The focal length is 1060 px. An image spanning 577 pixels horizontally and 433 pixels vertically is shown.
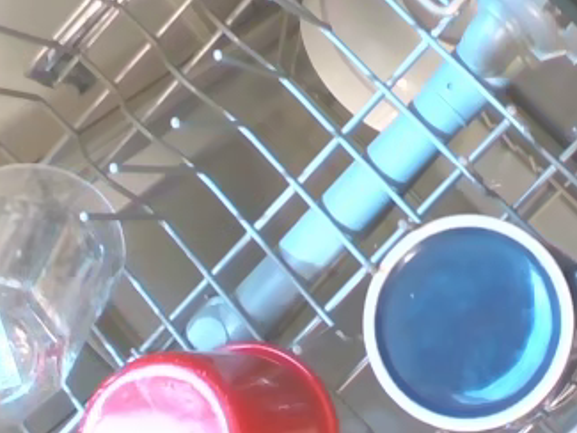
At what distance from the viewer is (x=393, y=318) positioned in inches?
16.47

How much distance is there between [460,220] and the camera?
41.6cm

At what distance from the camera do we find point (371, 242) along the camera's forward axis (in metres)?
0.517

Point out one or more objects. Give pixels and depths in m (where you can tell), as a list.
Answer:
- clear glass (0,291)
- dark blue cup (473,322): 0.409 m

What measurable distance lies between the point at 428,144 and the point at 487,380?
13.8cm

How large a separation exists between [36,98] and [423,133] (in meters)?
0.193

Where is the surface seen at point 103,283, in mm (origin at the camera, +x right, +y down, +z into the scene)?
(-84, 31, 501)

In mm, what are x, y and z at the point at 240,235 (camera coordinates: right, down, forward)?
(-25, 10, 558)

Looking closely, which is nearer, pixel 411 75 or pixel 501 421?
pixel 501 421

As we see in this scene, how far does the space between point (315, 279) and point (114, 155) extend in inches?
5.02

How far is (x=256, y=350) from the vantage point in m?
0.483

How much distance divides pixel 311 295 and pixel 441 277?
0.356 feet

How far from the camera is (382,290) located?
421mm

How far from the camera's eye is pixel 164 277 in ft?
1.825

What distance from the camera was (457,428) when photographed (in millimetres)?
402

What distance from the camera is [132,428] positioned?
43.1cm
